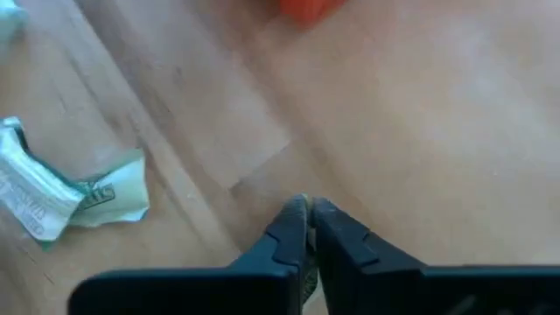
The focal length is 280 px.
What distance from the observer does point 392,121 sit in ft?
0.381

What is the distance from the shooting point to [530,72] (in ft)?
0.368

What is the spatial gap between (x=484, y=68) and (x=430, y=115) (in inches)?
1.17

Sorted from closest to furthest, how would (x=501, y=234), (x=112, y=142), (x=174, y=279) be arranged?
(x=174, y=279) < (x=501, y=234) < (x=112, y=142)

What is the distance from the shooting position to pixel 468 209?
0.356ft

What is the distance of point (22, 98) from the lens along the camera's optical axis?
0.138m

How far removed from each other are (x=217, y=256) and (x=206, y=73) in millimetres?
81

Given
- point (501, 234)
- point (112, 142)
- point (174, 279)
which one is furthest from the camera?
point (112, 142)

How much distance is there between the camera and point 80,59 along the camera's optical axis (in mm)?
138

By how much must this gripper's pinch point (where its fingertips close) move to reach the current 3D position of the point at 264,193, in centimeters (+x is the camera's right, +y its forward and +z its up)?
(-1.9, 0.9, 0.4)

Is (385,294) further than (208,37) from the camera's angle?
No

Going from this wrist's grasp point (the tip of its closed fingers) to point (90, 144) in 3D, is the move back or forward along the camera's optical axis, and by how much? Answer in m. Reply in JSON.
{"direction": "forward", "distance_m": 0.022}

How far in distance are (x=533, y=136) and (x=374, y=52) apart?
0.229ft

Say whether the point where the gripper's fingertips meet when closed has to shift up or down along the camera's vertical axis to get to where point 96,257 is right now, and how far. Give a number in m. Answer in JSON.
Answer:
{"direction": "down", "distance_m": 0.025}

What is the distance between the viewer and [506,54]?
0.375ft

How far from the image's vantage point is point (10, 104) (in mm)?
139

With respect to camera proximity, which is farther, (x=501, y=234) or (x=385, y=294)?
(x=501, y=234)

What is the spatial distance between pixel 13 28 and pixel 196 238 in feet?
0.471

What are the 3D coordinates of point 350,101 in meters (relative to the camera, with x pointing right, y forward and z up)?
(0.028, 0.119, 0.024)

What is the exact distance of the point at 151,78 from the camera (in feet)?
0.432

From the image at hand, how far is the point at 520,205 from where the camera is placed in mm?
106

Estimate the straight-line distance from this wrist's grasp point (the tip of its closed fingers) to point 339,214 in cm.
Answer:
2.2

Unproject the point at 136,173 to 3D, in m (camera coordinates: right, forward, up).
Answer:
(-0.063, 0.121, -0.006)

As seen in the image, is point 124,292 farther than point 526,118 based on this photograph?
No

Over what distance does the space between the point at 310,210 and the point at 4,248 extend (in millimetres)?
141

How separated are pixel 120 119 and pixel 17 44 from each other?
0.239 ft

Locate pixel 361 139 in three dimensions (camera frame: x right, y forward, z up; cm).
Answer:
(3.2, 11.7, 0.8)
